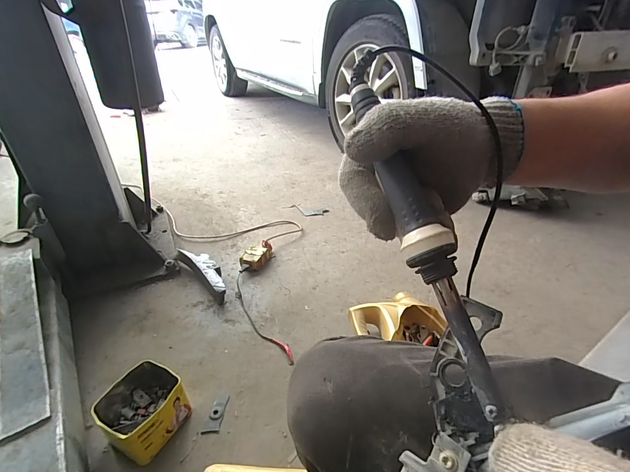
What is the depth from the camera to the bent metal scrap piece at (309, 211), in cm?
141.2
